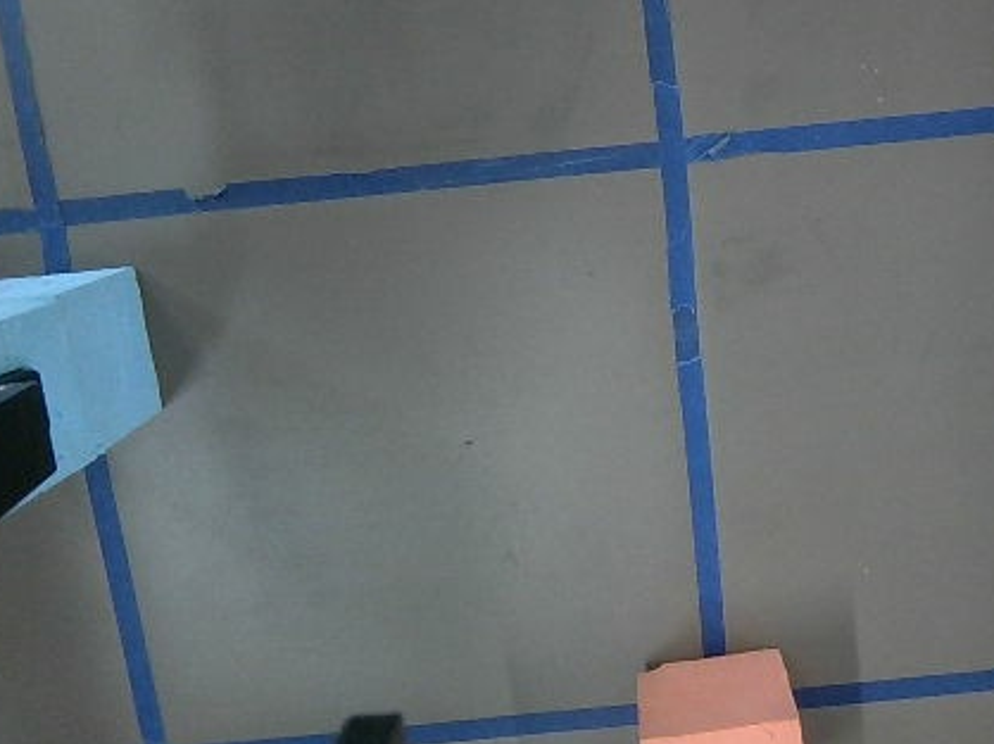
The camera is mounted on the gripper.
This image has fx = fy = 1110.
Estimate how much forward motion is left before the fingertips draw level with the block at x=721, y=733.
(A) 250 millimeters
(B) 370 millimeters

(A) 250 millimeters

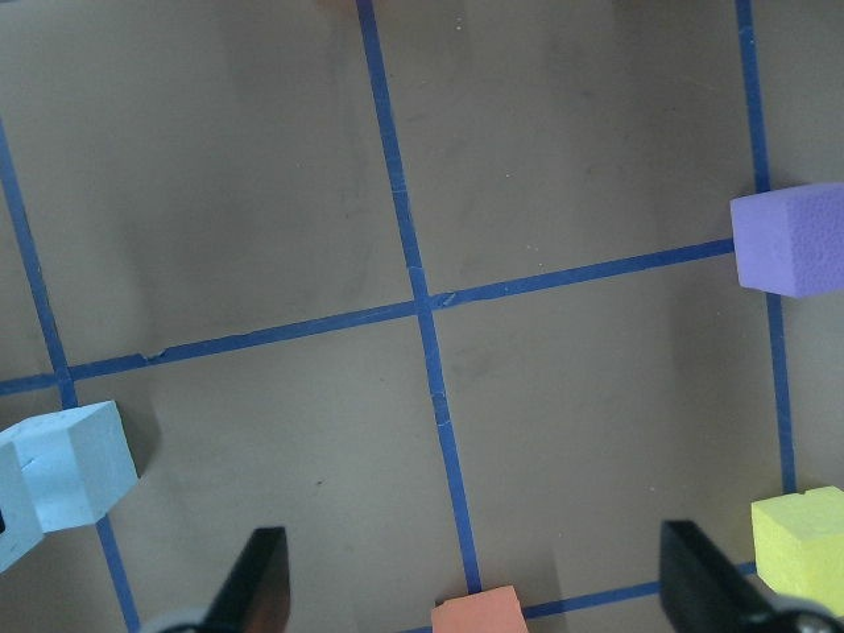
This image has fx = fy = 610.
Estimate how much forward motion is left before the fingertips draw level with the block at x=786, y=230.
(A) 135 millimeters
(B) 203 millimeters

(B) 203 millimeters

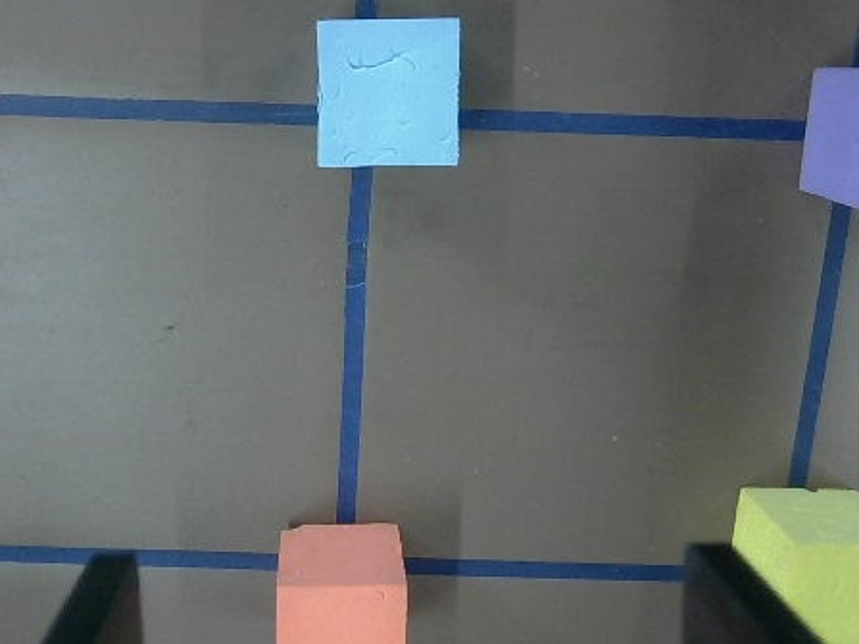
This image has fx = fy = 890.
Estimate how much forward motion is left before the fingertips draw level with the block at x=343, y=600.
(A) 249 millimeters
(B) 355 millimeters
(C) 175 millimeters
(D) 123 millimeters

(A) 249 millimeters

